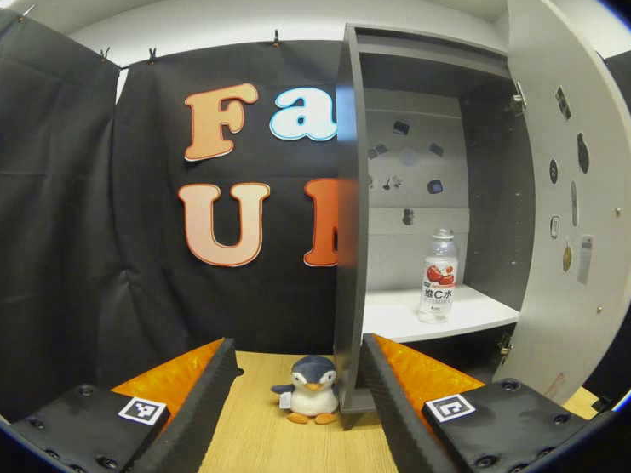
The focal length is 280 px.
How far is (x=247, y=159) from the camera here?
2.648 ft

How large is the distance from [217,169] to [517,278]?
889 mm

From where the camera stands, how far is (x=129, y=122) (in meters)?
0.75

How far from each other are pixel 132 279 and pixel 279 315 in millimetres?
537

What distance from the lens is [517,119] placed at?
396 millimetres

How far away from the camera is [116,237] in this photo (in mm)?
756

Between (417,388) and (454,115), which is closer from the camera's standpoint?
(417,388)

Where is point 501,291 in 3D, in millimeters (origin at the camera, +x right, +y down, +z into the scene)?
(418, 146, 495)

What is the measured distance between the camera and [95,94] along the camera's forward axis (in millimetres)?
626

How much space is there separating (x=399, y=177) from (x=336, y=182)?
0.664ft

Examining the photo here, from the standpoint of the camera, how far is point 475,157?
599 mm

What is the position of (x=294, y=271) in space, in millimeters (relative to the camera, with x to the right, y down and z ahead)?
(-64, 124, 829)

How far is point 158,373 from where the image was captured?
3.77 inches

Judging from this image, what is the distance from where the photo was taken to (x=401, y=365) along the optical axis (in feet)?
0.38

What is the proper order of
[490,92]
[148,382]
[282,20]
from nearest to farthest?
[148,382]
[490,92]
[282,20]

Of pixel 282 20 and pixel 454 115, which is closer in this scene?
pixel 454 115

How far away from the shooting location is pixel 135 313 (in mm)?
779

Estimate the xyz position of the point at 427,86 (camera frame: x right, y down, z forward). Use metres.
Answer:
(0.296, -0.424, 0.551)

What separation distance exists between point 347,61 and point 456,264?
1.469 ft

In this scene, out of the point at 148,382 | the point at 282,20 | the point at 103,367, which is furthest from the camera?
the point at 282,20

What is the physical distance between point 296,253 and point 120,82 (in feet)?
3.58

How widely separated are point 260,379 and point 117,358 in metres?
0.52
